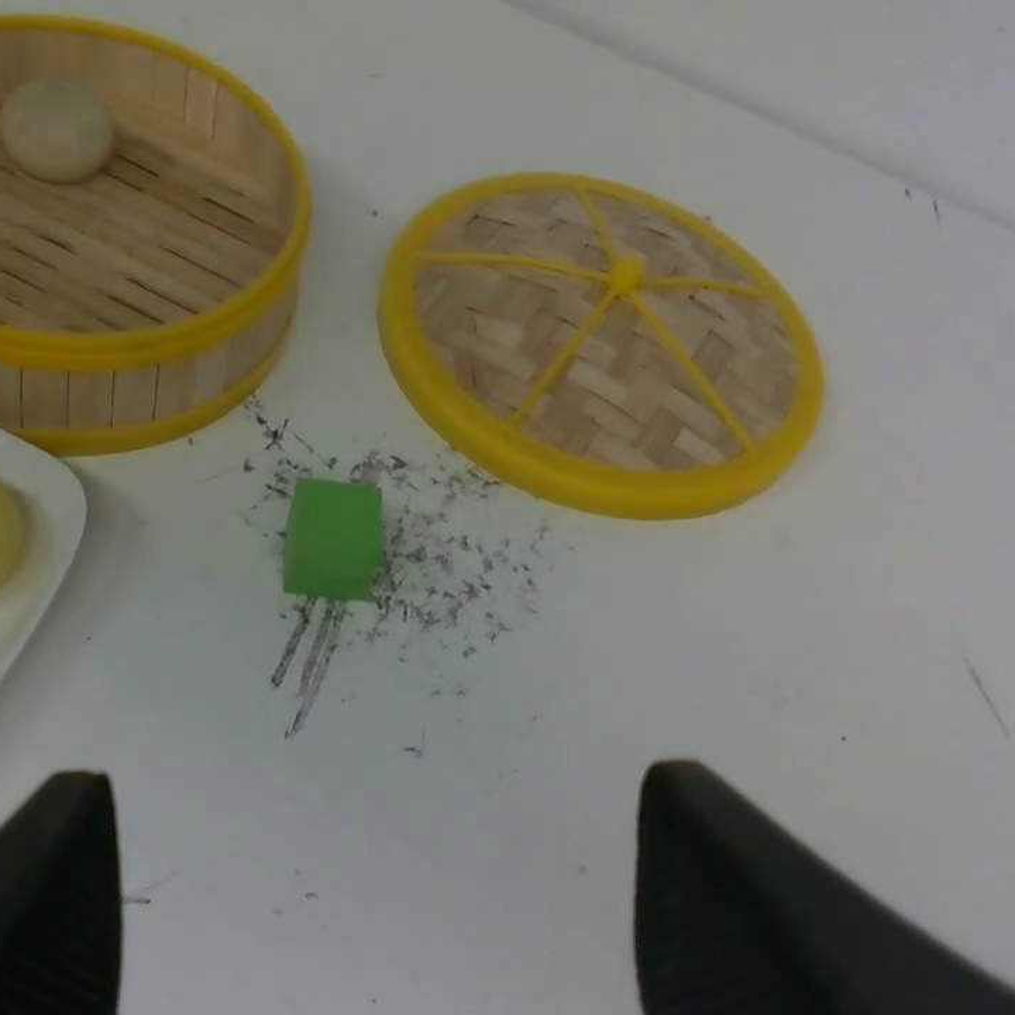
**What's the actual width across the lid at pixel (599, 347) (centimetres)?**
I'd say 21.4 cm.

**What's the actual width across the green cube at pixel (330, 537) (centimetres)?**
I'd say 3.9 cm.

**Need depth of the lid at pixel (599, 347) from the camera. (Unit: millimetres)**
Approximately 590 mm.

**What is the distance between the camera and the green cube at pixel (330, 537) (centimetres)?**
Maybe 49.8 cm.

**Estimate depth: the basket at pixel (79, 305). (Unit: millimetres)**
561 mm.

